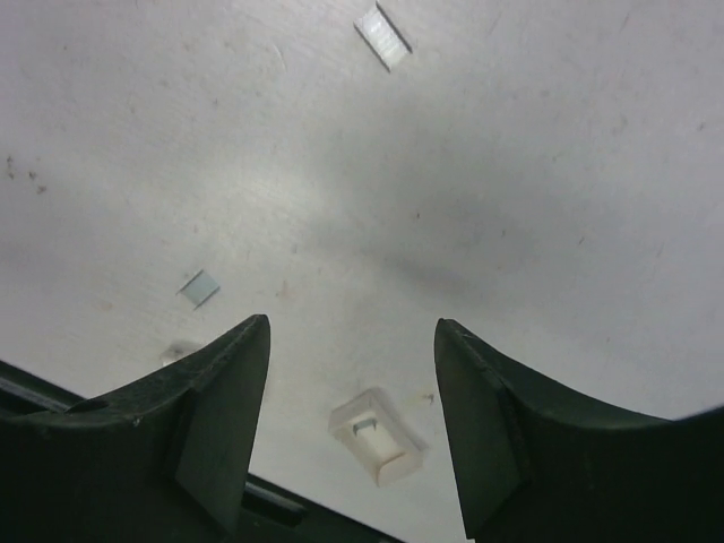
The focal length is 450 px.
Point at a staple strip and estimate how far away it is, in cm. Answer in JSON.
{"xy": [384, 34], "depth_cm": 18.6}
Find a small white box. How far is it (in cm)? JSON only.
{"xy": [376, 434], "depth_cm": 26.1}
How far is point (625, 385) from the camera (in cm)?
24.1
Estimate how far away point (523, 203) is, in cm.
20.9
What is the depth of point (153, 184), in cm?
21.5
